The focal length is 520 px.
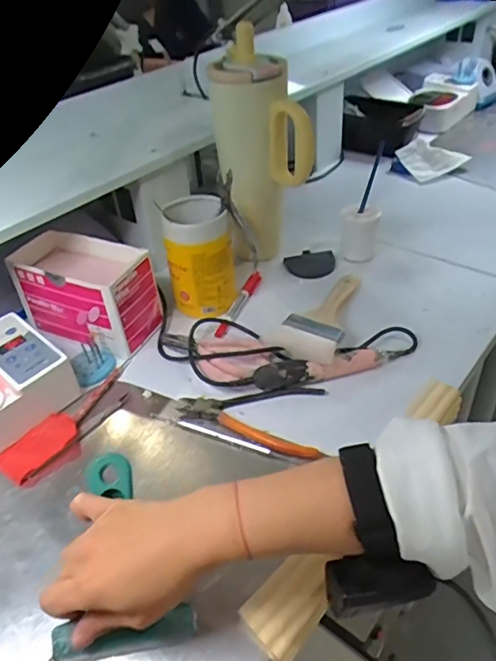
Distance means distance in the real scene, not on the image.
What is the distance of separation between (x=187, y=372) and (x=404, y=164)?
1.836ft

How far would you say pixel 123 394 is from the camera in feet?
1.858

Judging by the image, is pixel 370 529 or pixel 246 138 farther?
pixel 246 138

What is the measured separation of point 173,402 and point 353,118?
2.306 ft

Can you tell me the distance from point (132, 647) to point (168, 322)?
37.1 centimetres

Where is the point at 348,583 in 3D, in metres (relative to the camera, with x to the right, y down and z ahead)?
(0.066, 0.165, 0.340)

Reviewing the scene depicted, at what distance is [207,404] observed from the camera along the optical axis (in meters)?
0.543

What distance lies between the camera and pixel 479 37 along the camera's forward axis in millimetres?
1087

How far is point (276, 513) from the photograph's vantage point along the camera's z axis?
13.13 inches

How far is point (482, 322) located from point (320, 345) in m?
0.213

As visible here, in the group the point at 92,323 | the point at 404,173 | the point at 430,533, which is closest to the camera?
the point at 430,533

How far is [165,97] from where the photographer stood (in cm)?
86.1

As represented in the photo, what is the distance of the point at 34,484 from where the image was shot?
49.0 cm

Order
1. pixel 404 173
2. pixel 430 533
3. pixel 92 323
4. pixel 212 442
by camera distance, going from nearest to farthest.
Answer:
pixel 430 533 < pixel 212 442 < pixel 92 323 < pixel 404 173

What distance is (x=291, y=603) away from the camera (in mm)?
380

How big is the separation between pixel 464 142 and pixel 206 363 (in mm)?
705

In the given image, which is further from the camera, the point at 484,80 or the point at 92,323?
the point at 484,80

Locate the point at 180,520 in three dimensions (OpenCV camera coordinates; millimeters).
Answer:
(-44, 125, 342)

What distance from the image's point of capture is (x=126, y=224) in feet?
2.385

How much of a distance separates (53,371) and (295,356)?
25.5 centimetres

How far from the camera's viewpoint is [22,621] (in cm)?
39.7

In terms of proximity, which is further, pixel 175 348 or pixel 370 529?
pixel 175 348

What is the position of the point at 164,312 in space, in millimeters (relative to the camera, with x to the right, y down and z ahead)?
(-105, -22, 656)
